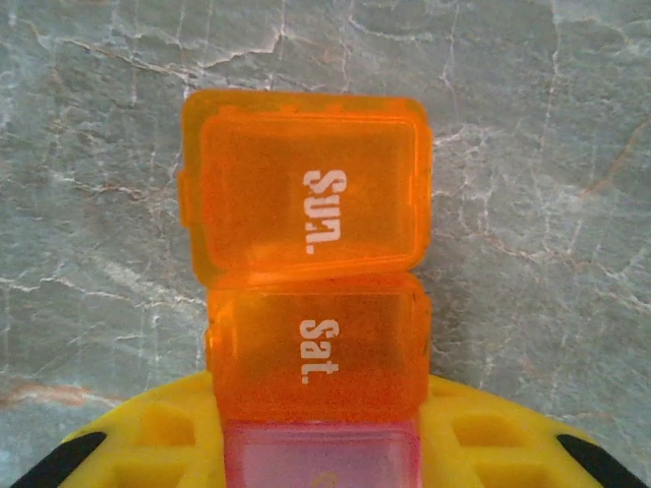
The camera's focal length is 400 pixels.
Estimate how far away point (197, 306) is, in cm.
9.8
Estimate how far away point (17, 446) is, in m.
0.107
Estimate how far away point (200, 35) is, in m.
0.087
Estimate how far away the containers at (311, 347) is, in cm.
7.2
